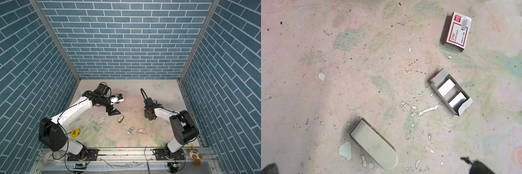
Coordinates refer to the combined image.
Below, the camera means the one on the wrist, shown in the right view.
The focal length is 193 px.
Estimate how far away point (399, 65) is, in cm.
29.1
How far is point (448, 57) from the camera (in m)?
0.299
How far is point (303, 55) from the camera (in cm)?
28.5
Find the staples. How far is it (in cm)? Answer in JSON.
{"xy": [451, 91], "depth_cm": 28.4}
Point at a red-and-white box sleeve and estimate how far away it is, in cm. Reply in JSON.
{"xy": [456, 32], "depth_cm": 29.6}
